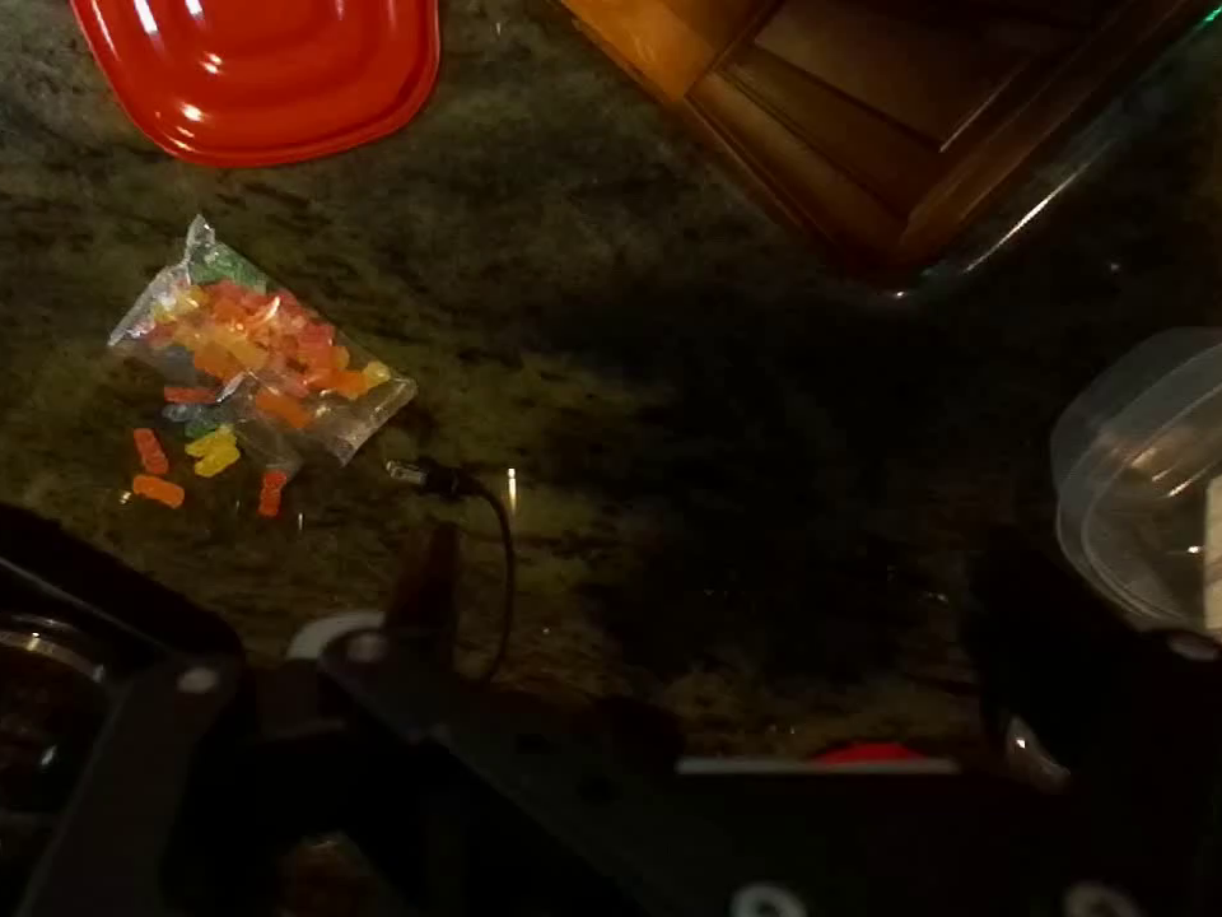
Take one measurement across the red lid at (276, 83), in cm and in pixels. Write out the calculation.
Physical size ≈ 14.4 cm
Edges: (111, 83), (433, 83)
Apparent size = 433 − 111 = 322 px
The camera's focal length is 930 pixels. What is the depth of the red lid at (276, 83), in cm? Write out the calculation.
Distance from the camera = focal length × physical size ÷ apparent size = 930 × 14.4 ÷ 322 = 41.6 cm
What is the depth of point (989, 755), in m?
0.670
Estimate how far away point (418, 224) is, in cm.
46.9
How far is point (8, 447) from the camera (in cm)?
53.8
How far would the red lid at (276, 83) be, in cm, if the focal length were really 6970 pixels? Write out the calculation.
Distance from the camera = focal length × physical size ÷ apparent size = 6970 × 14.4 ÷ 322 = 311.7 cm
